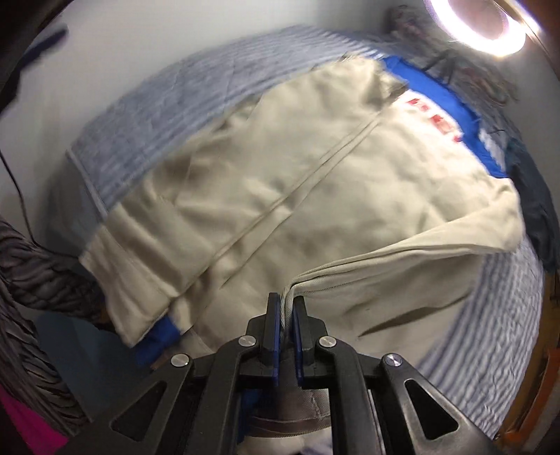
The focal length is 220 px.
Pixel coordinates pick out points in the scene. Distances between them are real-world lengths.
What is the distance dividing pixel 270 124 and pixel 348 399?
240mm

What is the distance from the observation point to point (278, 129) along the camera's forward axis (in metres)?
0.213

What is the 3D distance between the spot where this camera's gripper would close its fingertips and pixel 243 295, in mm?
48

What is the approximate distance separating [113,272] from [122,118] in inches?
11.73

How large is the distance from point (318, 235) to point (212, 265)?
0.300 feet

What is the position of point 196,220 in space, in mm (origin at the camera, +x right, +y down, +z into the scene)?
(-72, -15, 172)

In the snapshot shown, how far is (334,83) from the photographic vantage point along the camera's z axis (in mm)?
242

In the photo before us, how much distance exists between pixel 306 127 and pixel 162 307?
227 mm

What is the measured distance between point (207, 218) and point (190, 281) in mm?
54

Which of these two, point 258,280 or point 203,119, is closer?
point 258,280

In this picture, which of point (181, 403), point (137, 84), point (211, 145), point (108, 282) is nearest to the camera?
point (181, 403)

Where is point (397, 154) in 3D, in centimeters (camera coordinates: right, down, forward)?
(14.7, -10.6, 23.0)

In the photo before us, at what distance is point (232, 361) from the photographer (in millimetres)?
66

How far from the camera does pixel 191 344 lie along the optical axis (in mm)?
148

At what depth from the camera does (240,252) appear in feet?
0.574

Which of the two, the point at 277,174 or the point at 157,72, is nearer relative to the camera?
the point at 277,174

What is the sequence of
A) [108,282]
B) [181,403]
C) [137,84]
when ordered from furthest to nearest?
1. [137,84]
2. [108,282]
3. [181,403]

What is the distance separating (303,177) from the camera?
0.201 metres

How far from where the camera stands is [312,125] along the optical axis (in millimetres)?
222

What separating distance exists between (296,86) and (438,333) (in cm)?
32.7

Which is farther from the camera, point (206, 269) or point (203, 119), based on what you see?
point (203, 119)

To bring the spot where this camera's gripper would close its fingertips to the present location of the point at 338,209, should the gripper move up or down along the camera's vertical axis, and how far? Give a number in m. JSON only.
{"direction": "up", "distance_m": 0.063}

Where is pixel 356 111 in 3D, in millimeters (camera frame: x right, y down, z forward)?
(100, -167, 239)

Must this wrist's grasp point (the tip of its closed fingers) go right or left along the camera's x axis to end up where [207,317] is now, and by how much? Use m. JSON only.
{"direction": "left", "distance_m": 0.059}

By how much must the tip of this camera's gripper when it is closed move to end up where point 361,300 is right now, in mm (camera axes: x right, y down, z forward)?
(56, 8, 13)

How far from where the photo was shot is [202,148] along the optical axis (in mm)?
197

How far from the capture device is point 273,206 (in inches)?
7.43
